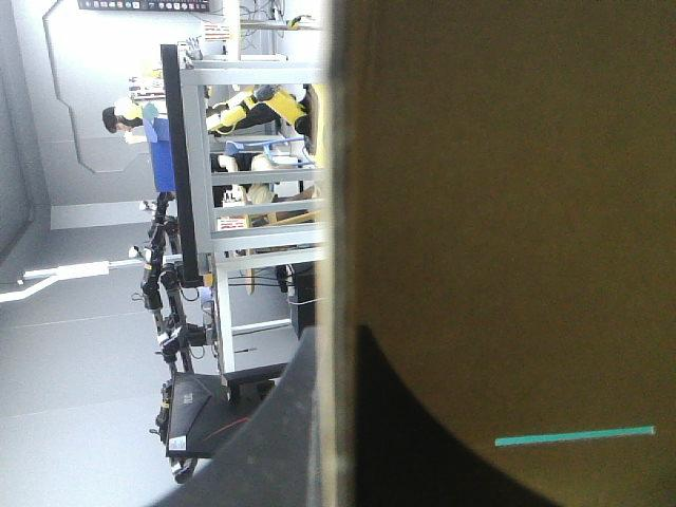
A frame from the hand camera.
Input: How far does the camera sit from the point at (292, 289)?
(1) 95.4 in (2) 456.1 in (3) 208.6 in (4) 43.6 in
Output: 1
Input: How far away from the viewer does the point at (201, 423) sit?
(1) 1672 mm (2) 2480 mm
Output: 1
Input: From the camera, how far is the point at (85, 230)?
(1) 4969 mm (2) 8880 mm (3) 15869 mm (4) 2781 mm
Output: 1
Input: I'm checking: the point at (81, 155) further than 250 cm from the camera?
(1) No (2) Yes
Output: 2
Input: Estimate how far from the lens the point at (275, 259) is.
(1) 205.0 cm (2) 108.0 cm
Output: 1
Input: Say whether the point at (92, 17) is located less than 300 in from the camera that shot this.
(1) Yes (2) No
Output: 1
